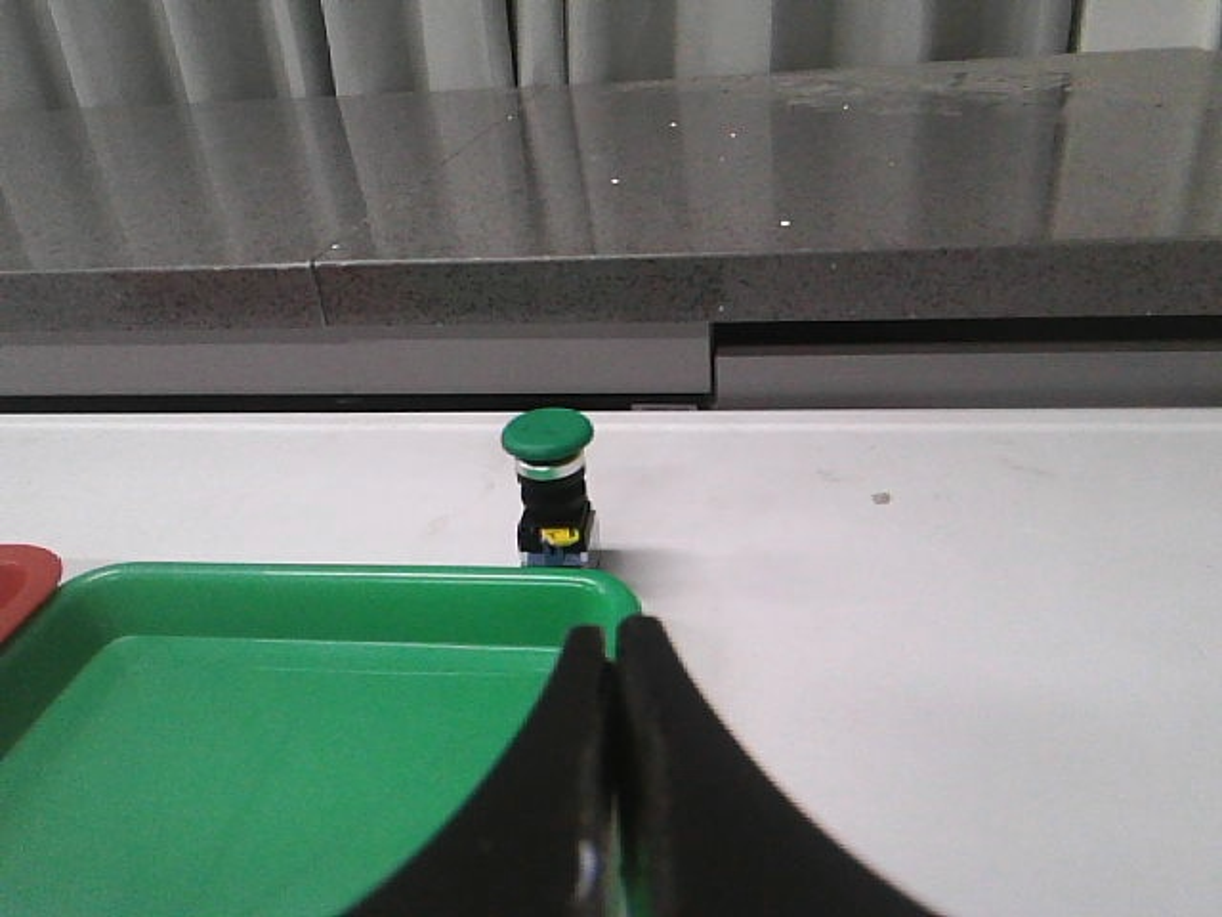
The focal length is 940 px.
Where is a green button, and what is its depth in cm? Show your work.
Position in the image: (548, 434)
Opposite edges: (503, 435), (590, 435)
Apparent size = 590 − 503 = 87 px
Real size ≈ 3.6 cm
Depth = focal length × real size / apparent size = 940 × 3.6 / 87 = 38.9 cm
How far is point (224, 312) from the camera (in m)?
0.556
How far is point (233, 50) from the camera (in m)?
1.153
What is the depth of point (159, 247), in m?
0.582
